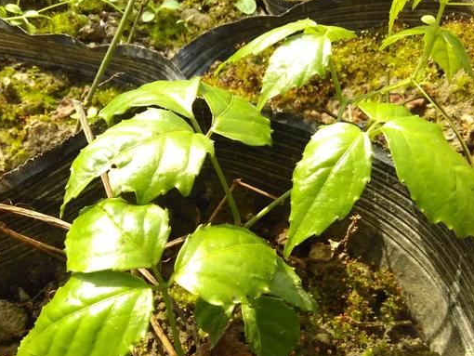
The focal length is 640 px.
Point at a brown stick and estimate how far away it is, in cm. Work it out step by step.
Location: (90, 140)
Endpoints: (76, 100), (111, 197)
Size in pixels = sqrt((111 - 76)^2 + (197 - 100)^2) = 103 px
Real size: about 4.6 cm
Distance from the camera = focal length * real size / size in pixels = 640 * 4.6 / 103 = 28.6 cm
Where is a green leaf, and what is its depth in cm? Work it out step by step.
Location: (142, 157)
Endpoints: (72, 172), (211, 142)
Size in pixels = sqrt((211 - 72)^2 + (172 - 142)^2) = 142 px
Real size: about 5.0 cm
Distance from the camera = focal length * real size / size in pixels = 640 * 5.0 / 142 = 22.5 cm
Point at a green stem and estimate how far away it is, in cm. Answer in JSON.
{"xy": [172, 320], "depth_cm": 23.2}
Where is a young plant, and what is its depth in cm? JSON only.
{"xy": [140, 242], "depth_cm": 21.5}
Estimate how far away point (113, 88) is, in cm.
38.6
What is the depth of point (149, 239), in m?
0.215
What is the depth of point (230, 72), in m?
0.376
